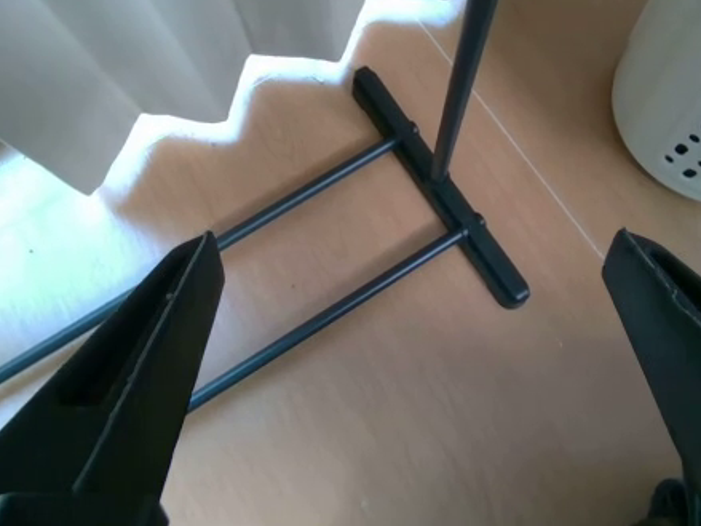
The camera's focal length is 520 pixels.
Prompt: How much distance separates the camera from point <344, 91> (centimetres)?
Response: 78.9 cm

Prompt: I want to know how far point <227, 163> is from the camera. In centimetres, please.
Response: 76.3 cm

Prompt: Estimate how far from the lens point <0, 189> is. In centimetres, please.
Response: 76.7 cm

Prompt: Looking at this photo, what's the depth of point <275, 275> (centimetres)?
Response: 71.5 cm

